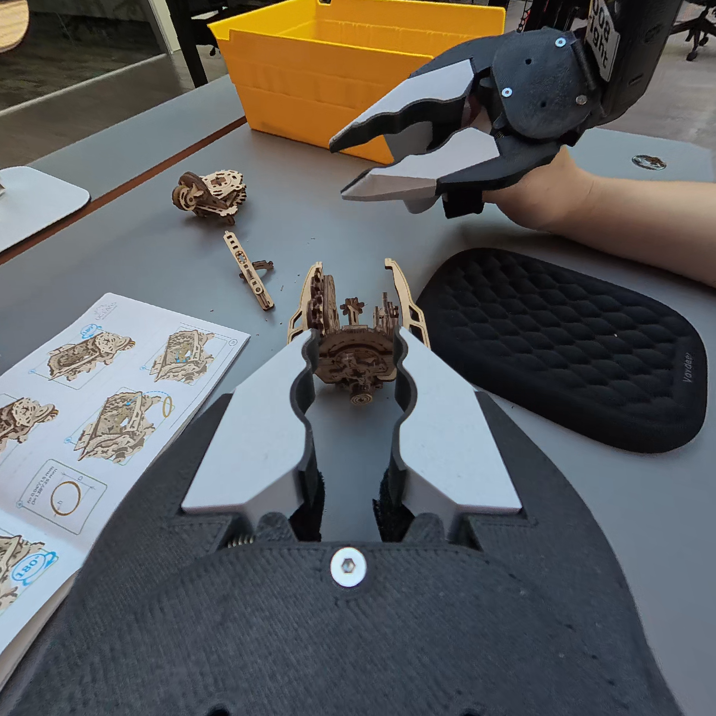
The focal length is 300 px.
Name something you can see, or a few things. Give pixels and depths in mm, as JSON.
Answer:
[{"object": "yellow bin", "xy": [310, 85], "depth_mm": 336}]

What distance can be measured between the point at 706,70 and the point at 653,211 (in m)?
4.348

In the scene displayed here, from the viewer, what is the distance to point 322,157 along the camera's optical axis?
0.383 m

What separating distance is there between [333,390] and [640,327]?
0.211m

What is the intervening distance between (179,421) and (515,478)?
19.1 centimetres

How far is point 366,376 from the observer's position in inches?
6.37

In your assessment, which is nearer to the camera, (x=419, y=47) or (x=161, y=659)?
(x=161, y=659)

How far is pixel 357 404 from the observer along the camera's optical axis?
0.180 metres

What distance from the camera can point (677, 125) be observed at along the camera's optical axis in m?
2.018

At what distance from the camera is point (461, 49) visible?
0.638ft

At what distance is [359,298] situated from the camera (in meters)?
0.248

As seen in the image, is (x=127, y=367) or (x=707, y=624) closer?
(x=707, y=624)

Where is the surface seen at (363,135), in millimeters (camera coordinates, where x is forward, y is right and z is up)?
(208, 4, 155)

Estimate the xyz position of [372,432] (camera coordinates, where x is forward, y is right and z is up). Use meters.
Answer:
(0.187, 0.009, -0.046)

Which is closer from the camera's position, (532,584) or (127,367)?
(532,584)

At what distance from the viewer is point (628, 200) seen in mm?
232

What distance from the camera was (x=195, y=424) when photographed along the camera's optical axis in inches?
3.26
